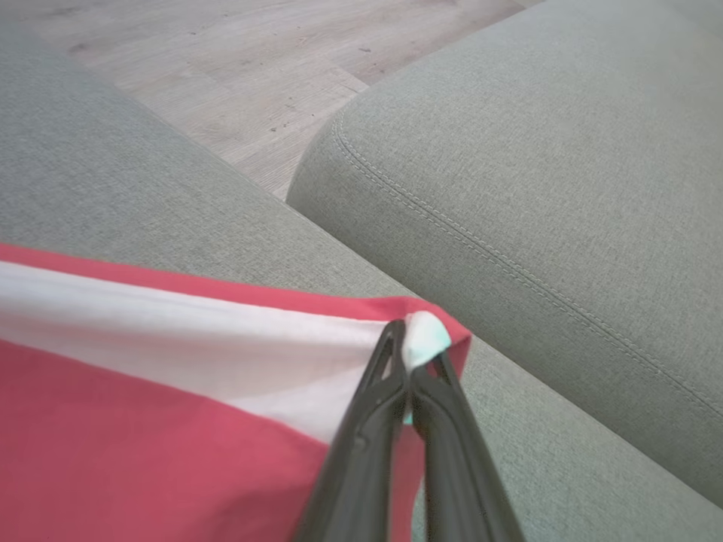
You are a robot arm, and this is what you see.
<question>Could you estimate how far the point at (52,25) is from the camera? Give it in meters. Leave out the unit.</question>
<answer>0.92</answer>
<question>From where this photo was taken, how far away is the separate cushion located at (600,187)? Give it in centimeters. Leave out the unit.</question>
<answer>31</answer>
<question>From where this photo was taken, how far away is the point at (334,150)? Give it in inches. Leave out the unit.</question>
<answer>13</answer>
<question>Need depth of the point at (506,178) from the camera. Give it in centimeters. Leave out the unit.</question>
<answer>30</answer>
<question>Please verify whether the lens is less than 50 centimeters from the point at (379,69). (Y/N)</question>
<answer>N</answer>
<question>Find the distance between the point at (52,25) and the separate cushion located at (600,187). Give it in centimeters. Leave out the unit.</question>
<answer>119</answer>
